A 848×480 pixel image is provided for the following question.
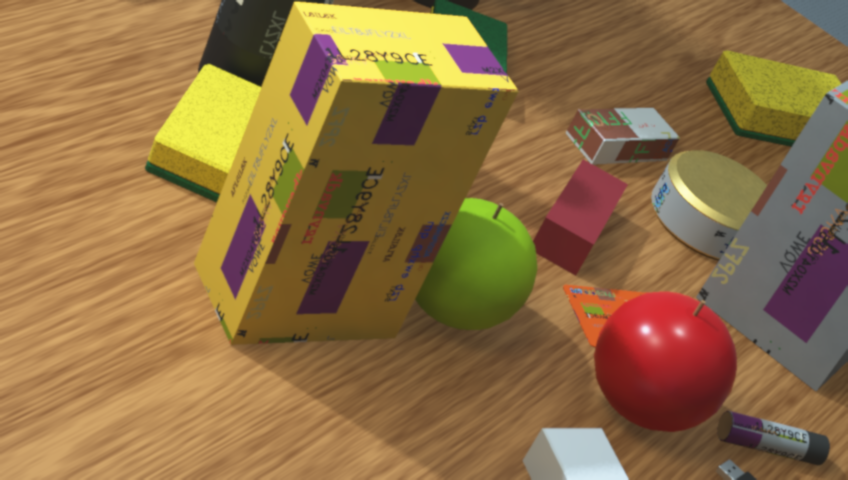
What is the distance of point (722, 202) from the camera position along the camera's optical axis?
1080mm

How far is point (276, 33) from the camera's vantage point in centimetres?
98.4

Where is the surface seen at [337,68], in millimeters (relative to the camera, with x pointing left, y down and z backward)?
(40, -80, -751)

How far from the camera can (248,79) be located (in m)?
1.004

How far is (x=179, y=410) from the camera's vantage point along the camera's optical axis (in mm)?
795

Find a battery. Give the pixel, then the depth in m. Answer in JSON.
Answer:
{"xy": [773, 438], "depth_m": 0.935}

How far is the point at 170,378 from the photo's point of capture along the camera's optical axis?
81.0 centimetres

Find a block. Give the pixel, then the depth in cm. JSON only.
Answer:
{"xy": [578, 217], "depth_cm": 101.4}

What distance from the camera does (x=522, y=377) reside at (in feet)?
3.004

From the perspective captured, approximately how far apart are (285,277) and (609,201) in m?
0.293

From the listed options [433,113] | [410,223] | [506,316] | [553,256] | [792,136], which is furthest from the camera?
[792,136]

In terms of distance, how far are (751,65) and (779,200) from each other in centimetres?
30.2

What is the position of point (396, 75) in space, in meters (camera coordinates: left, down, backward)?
(0.013, -0.078, -0.766)

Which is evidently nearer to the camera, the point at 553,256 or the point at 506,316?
the point at 506,316

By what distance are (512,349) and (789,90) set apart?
439mm

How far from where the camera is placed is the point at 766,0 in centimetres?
146.0

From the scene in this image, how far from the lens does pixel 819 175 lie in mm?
967

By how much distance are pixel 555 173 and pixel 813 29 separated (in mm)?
462

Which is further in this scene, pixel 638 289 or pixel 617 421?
pixel 638 289
